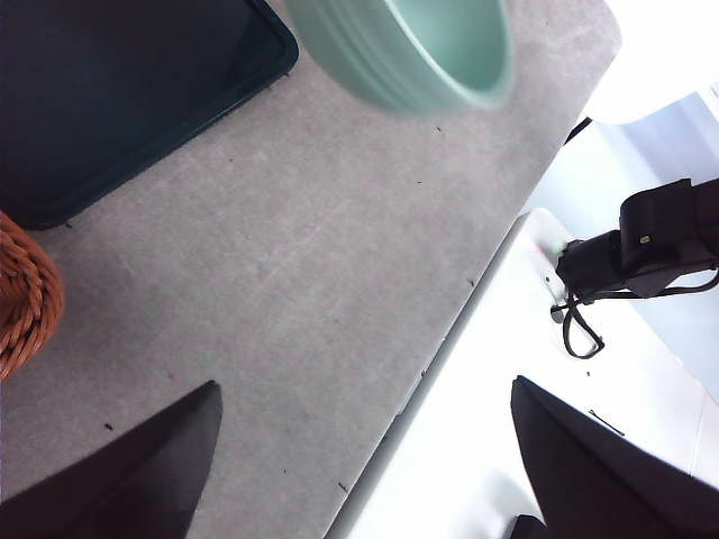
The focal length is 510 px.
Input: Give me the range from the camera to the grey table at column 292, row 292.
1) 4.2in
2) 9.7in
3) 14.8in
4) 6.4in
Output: 3)
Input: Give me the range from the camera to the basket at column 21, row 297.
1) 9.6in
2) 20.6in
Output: 1)
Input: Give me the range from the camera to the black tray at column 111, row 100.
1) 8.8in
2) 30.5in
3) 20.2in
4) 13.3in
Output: 4)
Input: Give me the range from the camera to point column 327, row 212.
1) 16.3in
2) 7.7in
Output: 1)
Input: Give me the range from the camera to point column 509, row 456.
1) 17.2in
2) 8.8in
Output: 1)
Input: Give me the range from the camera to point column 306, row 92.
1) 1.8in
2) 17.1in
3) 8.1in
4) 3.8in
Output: 2)
